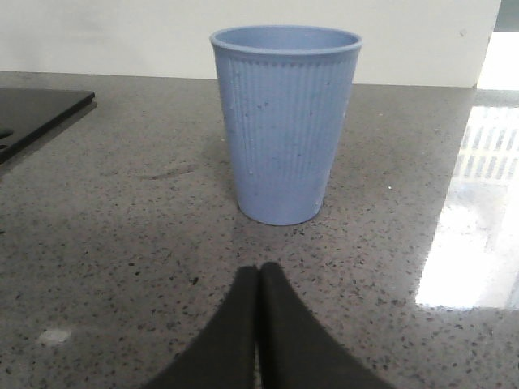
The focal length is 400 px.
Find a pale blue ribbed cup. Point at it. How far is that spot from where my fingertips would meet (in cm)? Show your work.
Where the fingertips would meet: pixel (264, 293), depth: about 11.7 cm
Pale blue ribbed cup: pixel (284, 121), depth: about 20.5 cm
Ahead = object depth - fingertip depth = 20.5 - 11.7 = 8.8 cm
Right of the fingertips: about 1.1 cm
Down from the fingertips: about -6.5 cm
Distance = sqrt(ahead^2 + right^2 + down^2) = sqrt(8.8^2 + 1.1^2 + (-6.5)^2) = 11.0 cm
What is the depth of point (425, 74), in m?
0.527
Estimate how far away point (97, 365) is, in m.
0.164
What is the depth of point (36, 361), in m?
0.164
